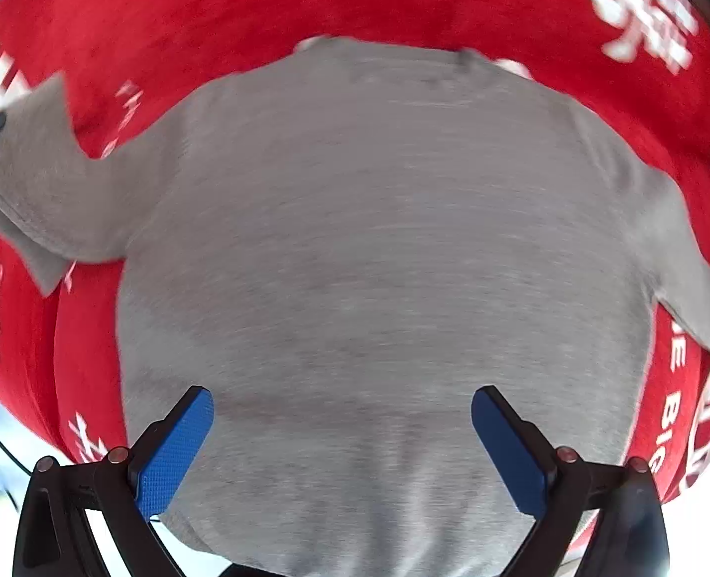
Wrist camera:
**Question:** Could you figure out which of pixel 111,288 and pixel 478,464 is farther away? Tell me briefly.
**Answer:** Looks like pixel 111,288.

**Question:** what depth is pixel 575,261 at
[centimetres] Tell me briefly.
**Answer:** It's roughly 18.6 centimetres from the lens.

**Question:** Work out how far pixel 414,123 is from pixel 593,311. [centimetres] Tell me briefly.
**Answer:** They're about 19.6 centimetres apart.

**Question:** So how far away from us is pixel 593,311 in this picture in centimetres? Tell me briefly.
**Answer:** Roughly 17.8 centimetres.

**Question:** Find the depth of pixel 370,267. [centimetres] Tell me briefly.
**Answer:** 19.7 centimetres.

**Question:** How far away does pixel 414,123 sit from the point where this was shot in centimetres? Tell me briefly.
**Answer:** About 21.2 centimetres from the camera.

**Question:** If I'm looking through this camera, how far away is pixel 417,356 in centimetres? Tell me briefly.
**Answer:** Depth: 18.3 centimetres.

